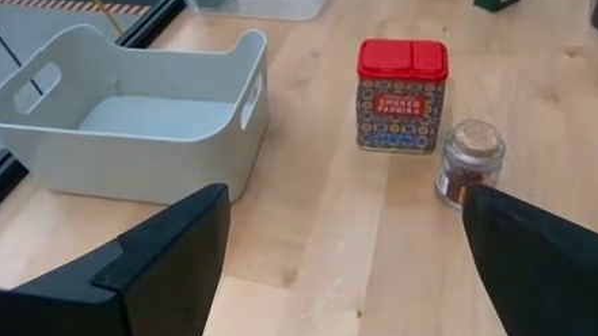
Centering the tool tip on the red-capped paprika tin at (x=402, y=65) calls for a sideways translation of 6 centimetres right.
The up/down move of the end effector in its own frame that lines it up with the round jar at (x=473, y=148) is 5 centimetres down.
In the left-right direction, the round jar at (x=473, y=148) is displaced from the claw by 10 centimetres right.
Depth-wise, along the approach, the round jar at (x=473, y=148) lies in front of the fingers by 17 centimetres.
